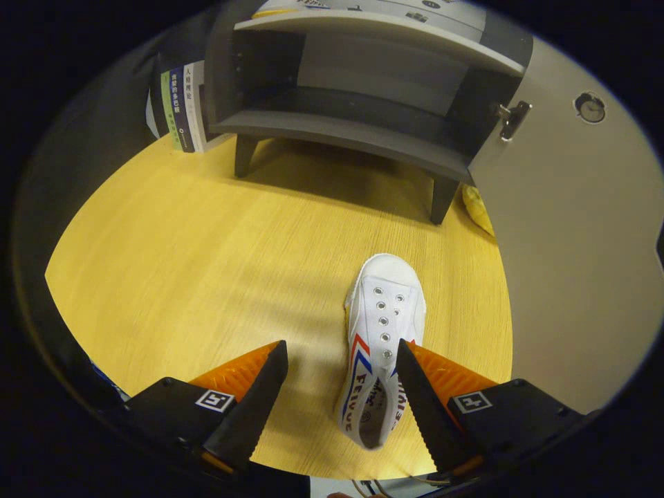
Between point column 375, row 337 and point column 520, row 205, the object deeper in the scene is point column 375, row 337.
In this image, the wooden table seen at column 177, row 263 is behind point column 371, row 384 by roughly 10 cm.
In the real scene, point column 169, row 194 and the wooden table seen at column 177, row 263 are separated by 17 cm, point to point.
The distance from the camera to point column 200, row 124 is 32 cm.
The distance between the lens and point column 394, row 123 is 28 cm.
